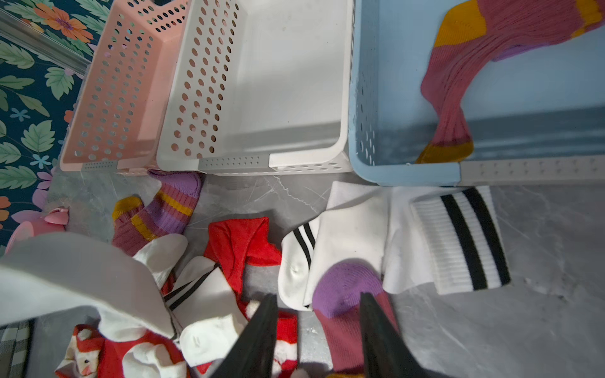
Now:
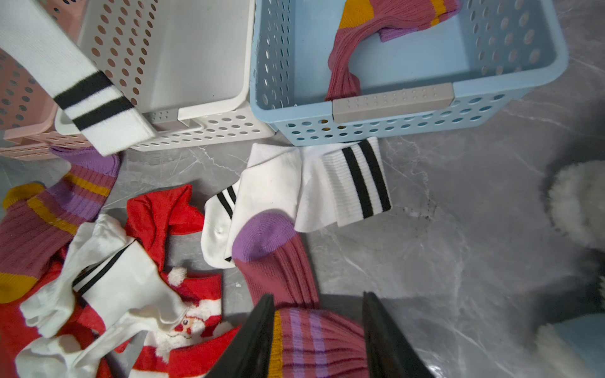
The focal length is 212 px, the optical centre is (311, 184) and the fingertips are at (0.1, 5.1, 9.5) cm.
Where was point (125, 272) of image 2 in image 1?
[208, 296]
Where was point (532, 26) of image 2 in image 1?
out of view
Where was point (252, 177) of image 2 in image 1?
[334, 221]
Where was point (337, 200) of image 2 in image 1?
[438, 263]
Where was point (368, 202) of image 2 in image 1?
[481, 272]
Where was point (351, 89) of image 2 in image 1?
[464, 132]
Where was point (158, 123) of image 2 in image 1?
[248, 168]
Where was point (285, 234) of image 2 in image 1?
[371, 290]
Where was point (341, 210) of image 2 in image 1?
[444, 276]
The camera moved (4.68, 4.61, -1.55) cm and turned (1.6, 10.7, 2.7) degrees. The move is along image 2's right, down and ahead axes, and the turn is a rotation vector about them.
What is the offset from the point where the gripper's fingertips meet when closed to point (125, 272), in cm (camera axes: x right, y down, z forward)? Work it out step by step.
In image 1: (208, 296)
Lens distortion: small
Without the rotation = (208, 296) rotated by (-1.6, -10.7, -2.7) degrees = (158, 324)
Shift in y = 324 - 272 = 52 px
Pixels from centre = 324 - 184 = 140 px
Depth = (focal length * move down - pixels from centre * move ahead) / shift = (212 * 4.61 - 140 * (-1.55)) / 52 = (977.32 - (-217)) / 52 = 1194.32 / 52 = 23.0 cm
Right of the camera ~ -20.4 cm
Down from the camera ~ 8.9 cm
From the fingertips = (right, down, depth) - fingertips = (-20.4, 8.9, 23.0) - (0.1, 5.1, 9.5) = (-20.5, 3.8, 13.5) cm
Would the fingertips close on that exact spot? no
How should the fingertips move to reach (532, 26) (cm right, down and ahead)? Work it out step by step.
In image 1: out of view, so can't triangulate
Estimated depth ~ 15.0 cm
Right of the camera ~ 15.7 cm
Down from the camera ~ -10.5 cm
From the fingertips = (right, down, depth) - fingertips = (15.7, -10.5, 15.0) - (0.1, 5.1, 9.5) = (15.6, -15.6, 5.5) cm
Would the fingertips close on that exact spot? no
